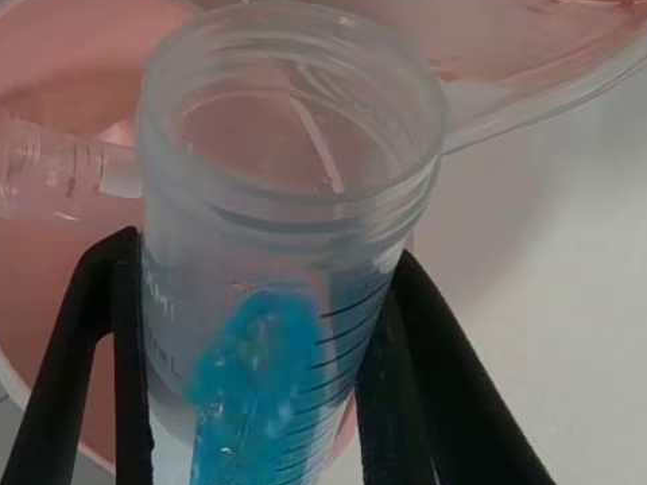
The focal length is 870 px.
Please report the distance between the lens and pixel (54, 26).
22.8 cm

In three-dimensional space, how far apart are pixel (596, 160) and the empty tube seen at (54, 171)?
15.9 cm

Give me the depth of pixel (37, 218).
27.9 cm

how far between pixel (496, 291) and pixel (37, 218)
14.7 cm

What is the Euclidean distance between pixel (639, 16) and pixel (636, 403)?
10.6 cm

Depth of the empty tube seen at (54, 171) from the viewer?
27.2 cm

